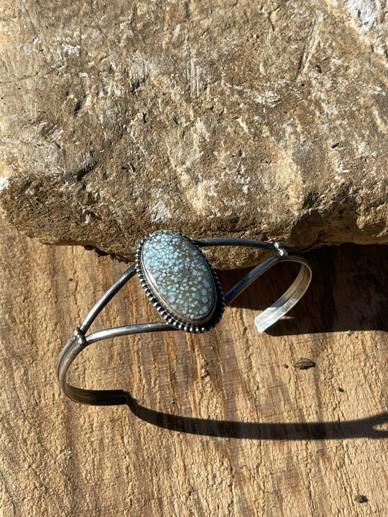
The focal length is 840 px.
From point (274, 100), how far is the silver bezel setting at pixel (168, 310)? Tell me briefly. 5.9 cm
Roughly how far is the silver cuff bracelet at pixel (178, 298) from the split silver shank at pixel (163, 326) in the actual scene? Tell me briefly. Roughly 0.9 cm.
How far back from the lens is point (274, 100)? Tell me briefly. I'd say 20.3 cm.
I'd like the distance from the camera to the turquoise stone. Tell me briefly. I'd say 18.5 cm.
Depth to the split silver shank, please. Tell me briefly. Its depth is about 19.0 cm.
What's the camera depth reading for the silver cuff bracelet? Tell me briefly. 18.4 cm from the camera.
